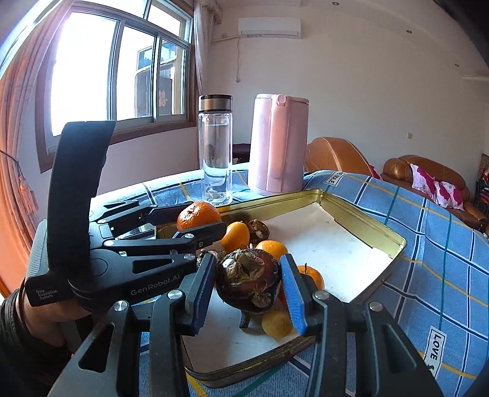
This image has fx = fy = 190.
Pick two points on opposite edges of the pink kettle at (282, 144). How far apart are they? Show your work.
Actual size ≈ 12.4 cm
Edges: (250, 142), (306, 147)
Apparent size = √((306 - 250)² + (147 - 142)²) = 56 px
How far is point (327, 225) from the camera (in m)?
0.297
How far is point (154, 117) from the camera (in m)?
1.400
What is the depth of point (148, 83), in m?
1.240
